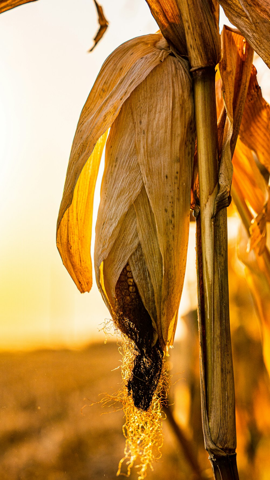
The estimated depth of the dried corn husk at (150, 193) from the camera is 27.5 centimeters.
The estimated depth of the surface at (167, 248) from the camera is 27.2 centimeters.
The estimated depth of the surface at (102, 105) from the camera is 28.4 centimeters.
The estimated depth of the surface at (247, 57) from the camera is 30.8 centimeters.
